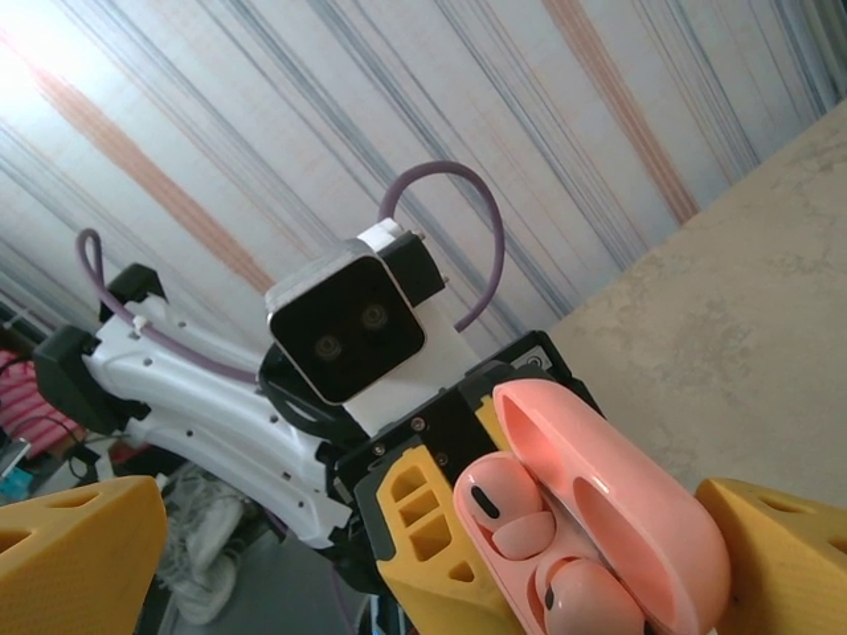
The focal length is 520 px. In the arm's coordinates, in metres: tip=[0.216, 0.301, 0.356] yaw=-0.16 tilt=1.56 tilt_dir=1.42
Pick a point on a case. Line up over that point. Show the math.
Case: at (622, 488)
Where the gripper would land: (498, 570)
Error right in the picture ≈ 0.032 m
Error up in the picture ≈ -0.007 m, ignoring height (the point only appears above the landing spot because of the viewpoint)
Picture right, in the arm's axes = (cos(yaw), sin(yaw)) = (cos(-0.16), sin(-0.16)) = (0.987, -0.159)
Picture up, in the arm's axes = (-sin(yaw), cos(yaw)) = (0.159, 0.987)
Move = error right × picture right + error up × picture up = 0.032 × (0.987, -0.159) + (-0.007) × (0.159, 0.987) = (0.030, -0.012) m
Target = tip + move = (0.216, 0.301) + (0.030, -0.012) = (0.246, 0.289) m
Distance to move = √(0.030² + (-0.012)²) = 0.032 m
Lined up before the move (within 0.02 m)? 0.032 ≥ 0.02, so no
